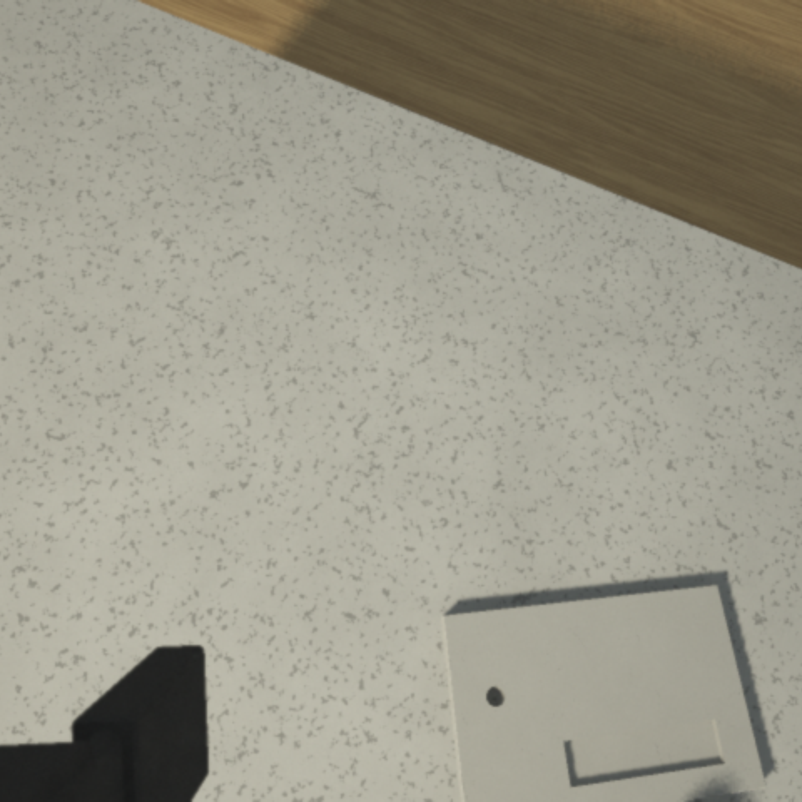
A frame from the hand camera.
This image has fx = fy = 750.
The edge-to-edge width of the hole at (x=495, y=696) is 9 mm.
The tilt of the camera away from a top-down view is 23°.
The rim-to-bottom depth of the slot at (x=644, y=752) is 4 mm.
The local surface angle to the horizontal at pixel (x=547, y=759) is 0°.
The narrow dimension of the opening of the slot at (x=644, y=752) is 19 mm.
